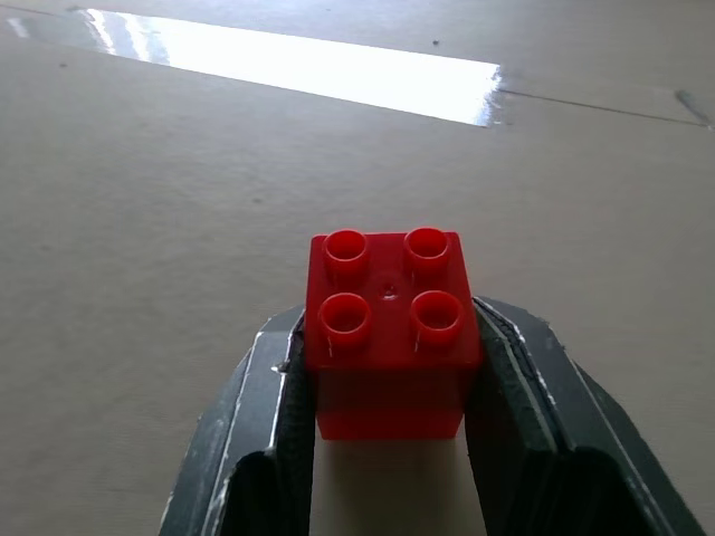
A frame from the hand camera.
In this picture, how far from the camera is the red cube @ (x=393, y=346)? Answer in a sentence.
The range from the camera to the red cube @ (x=393, y=346) is 0.074 m.
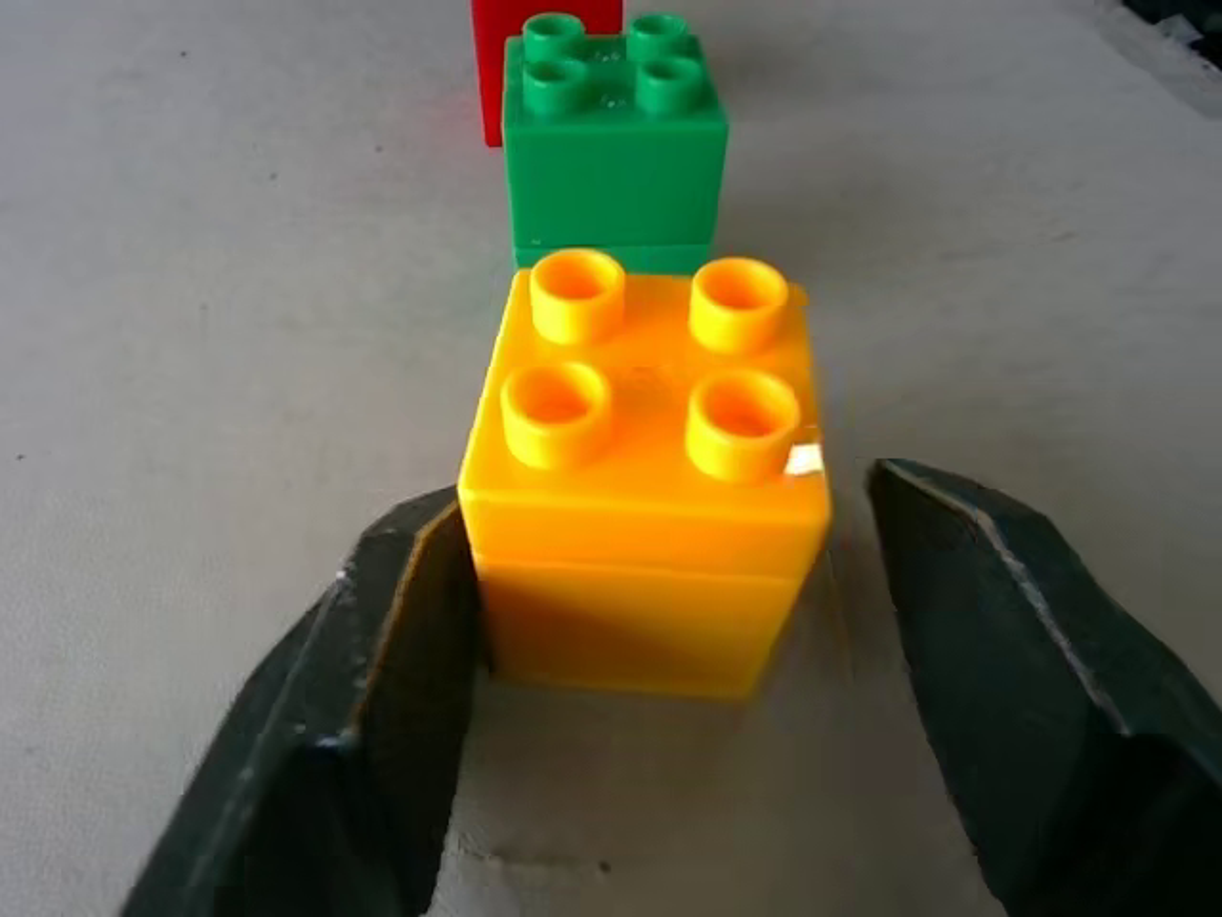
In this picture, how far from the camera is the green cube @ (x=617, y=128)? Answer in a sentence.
The range from the camera to the green cube @ (x=617, y=128) is 0.102 m.
